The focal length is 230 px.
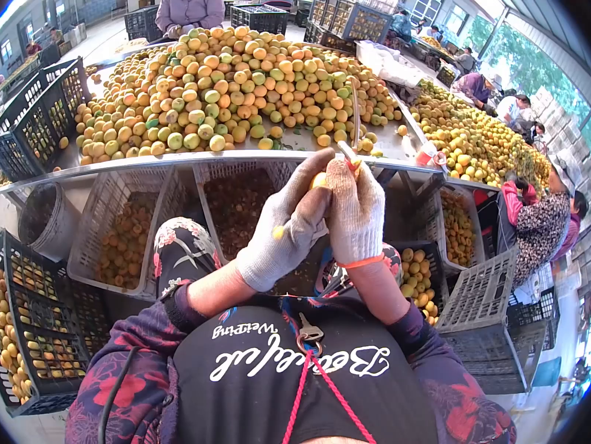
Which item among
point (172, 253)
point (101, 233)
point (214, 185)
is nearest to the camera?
point (172, 253)

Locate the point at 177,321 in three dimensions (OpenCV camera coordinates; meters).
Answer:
(-0.136, 0.117, 0.220)

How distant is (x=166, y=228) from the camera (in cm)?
43.7

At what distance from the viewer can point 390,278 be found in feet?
0.803

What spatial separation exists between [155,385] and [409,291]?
77.5 cm

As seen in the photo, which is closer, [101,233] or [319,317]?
[319,317]

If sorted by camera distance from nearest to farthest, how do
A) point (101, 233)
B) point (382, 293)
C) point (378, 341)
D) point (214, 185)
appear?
point (378, 341) < point (382, 293) < point (101, 233) < point (214, 185)

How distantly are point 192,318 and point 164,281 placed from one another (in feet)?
0.793

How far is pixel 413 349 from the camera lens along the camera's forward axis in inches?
9.34

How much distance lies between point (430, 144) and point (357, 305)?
68.3 centimetres

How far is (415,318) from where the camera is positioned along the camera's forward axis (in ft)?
0.810

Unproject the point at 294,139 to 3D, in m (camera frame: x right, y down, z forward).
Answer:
(-0.001, -0.263, 0.694)

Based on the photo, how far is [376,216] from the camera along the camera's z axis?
22.1cm

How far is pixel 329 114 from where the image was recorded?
0.704m

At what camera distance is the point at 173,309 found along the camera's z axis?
0.738ft

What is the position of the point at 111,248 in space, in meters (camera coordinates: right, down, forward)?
(-0.726, 0.108, 0.676)

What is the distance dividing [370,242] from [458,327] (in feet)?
1.932

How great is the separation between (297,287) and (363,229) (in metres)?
0.703

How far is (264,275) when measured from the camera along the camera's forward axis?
8.95 inches

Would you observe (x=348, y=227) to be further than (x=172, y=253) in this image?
No

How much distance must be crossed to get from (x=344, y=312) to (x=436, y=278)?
733mm

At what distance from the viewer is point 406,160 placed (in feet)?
2.505
